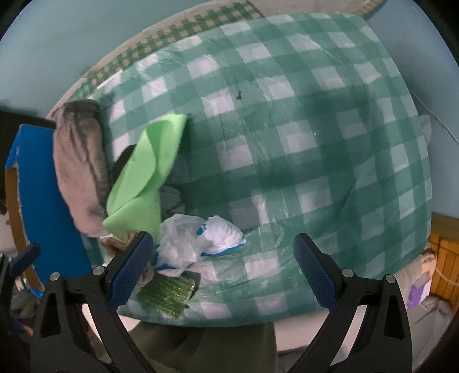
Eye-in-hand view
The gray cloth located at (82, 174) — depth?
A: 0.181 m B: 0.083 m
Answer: A
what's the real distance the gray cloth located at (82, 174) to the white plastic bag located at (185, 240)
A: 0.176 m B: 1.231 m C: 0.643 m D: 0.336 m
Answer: A
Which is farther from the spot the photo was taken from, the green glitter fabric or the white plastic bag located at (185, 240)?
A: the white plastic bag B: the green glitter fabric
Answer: B
